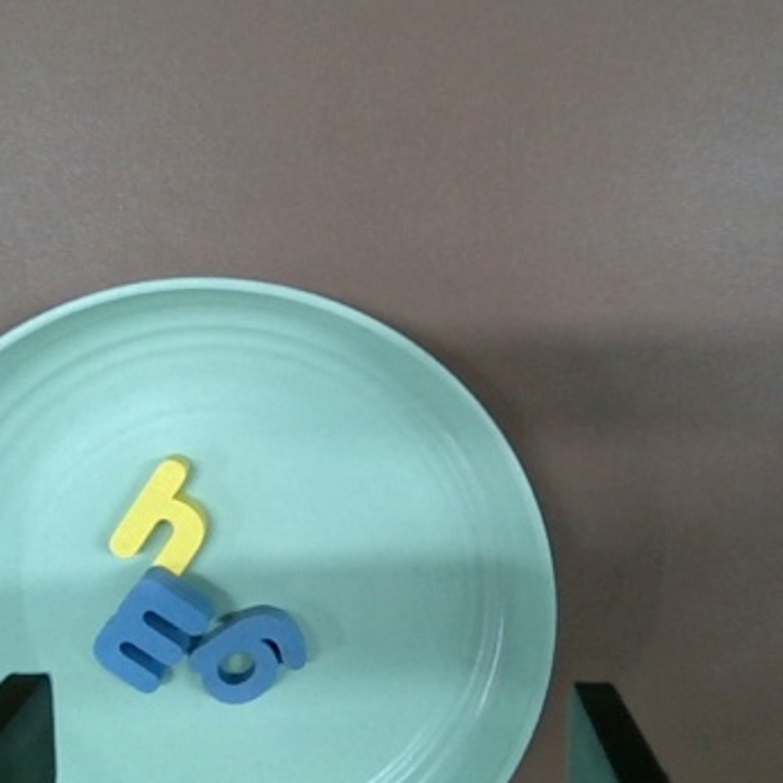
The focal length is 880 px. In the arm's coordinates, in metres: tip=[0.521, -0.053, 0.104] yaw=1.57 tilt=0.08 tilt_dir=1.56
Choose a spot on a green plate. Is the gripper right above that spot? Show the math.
Green plate: at (368, 497)
Spot straight below the gripper: (307, 563)
Gap right in the picture ~ 0.019 m
Gap up in the picture ~ 0.020 m
Picture right, in the arm's axes = (cos(yaw), sin(yaw)) = (cos(1.57), sin(1.57)) = (0.001, 1.000)
Picture up, in the arm's axes = (-sin(yaw), cos(yaw)) = (-1.000, 0.001)
Move = gap right * picture right + gap up * picture up = 0.019 * (0.001, 1.000) + 0.020 * (-1.000, 0.001) = (-0.020, 0.019) m
New position = tip + move = (0.521, -0.053) + (-0.020, 0.019) = (0.501, -0.034) m
Distance to move = sqrt((-0.020)**2 + 0.019**2) = 0.028 m
Lined up (within 0.02 m)? 0.028 >= 0.02, so no
